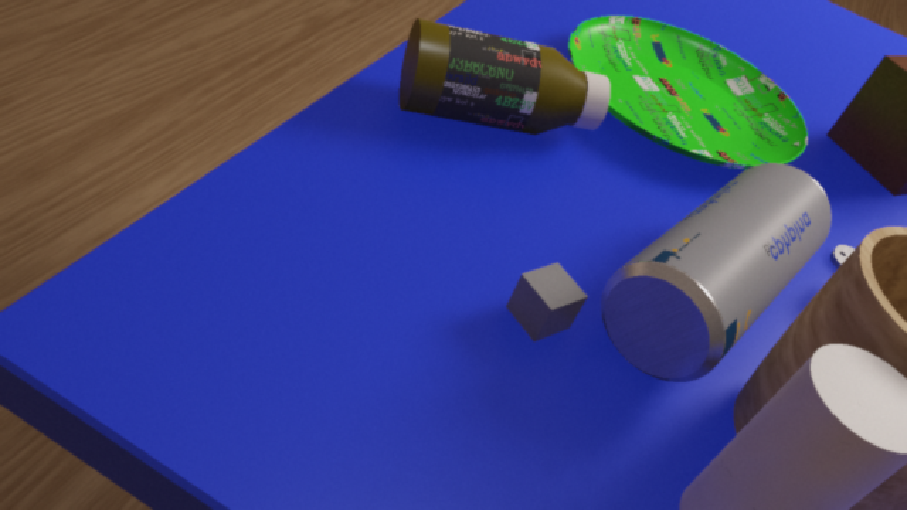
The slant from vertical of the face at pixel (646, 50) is 74°.
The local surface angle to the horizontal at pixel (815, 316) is 89°.
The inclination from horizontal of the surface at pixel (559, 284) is 0°.
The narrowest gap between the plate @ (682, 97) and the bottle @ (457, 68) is 1 cm.
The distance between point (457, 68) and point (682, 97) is 19 cm.
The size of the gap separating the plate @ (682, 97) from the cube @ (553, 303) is 14 cm.
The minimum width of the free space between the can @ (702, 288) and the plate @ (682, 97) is 3 cm.
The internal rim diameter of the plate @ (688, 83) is 16 cm.
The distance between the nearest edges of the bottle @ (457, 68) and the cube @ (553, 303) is 11 cm.
